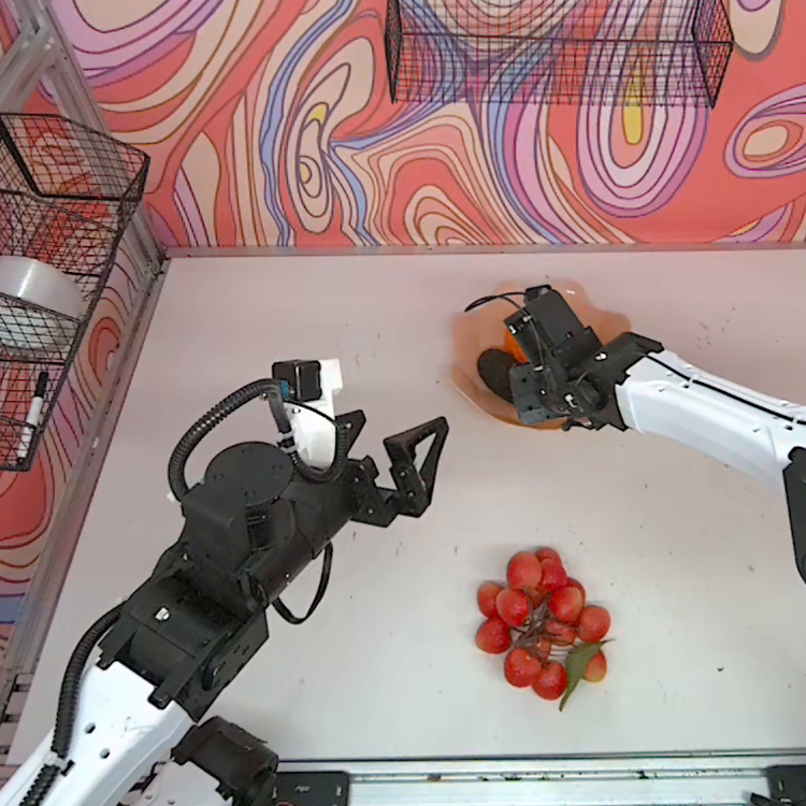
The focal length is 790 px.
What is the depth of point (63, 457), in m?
1.02
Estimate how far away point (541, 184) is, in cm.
119.7
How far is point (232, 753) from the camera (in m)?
0.66
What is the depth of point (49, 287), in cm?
75.4
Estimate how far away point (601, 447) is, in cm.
101.2
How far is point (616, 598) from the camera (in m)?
0.89
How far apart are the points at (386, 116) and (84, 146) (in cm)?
39.8
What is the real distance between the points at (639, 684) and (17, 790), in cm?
58.0
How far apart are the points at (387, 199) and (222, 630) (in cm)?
80.1
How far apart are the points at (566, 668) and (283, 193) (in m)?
0.78
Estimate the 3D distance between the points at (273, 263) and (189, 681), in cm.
85.8
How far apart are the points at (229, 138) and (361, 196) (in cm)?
20.6
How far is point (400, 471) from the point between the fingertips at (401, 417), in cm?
10.2
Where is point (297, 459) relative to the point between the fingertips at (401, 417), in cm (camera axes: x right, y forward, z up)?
-6.7, -10.9, -1.9
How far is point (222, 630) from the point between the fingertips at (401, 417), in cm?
25.1
